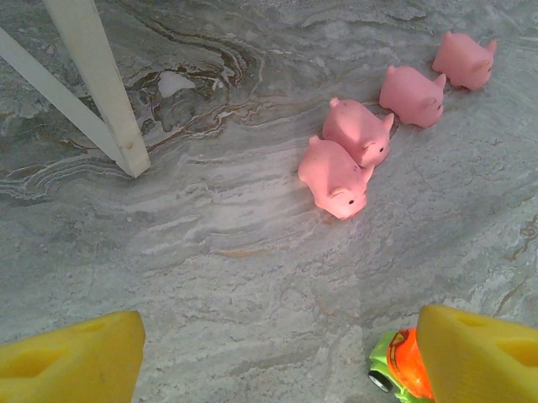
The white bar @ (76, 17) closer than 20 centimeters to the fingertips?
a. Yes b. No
a. Yes

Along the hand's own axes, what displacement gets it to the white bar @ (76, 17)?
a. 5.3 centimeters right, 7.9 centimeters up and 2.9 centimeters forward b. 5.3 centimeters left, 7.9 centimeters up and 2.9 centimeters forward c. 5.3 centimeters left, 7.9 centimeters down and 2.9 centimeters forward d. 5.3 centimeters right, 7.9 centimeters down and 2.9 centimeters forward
b. 5.3 centimeters left, 7.9 centimeters up and 2.9 centimeters forward

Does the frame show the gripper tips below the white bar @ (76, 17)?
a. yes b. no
a. yes

